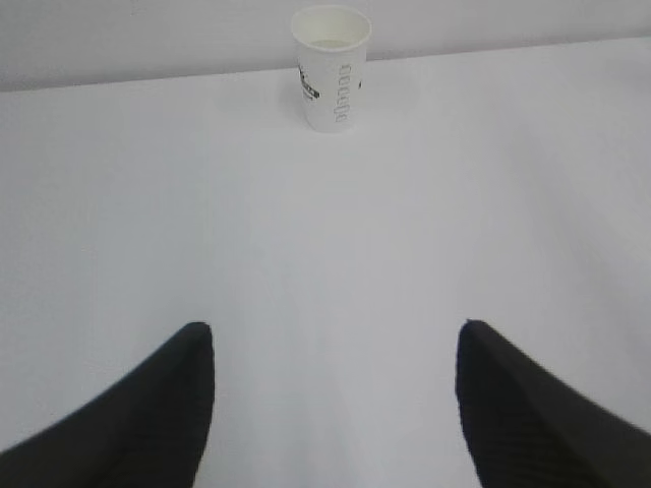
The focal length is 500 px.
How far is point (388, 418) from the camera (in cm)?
37.0
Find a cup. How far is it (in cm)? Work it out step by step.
Location: (332, 66)
Edges: (298, 68), (362, 68)
Size in pixels = 362 − 298 = 64 px
True size ≈ 6.7 cm
Depth = focal length × true size / size in pixels = 500 × 6.7 / 64 = 52.3 cm
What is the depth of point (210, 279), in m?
0.454
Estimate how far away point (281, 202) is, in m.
0.514
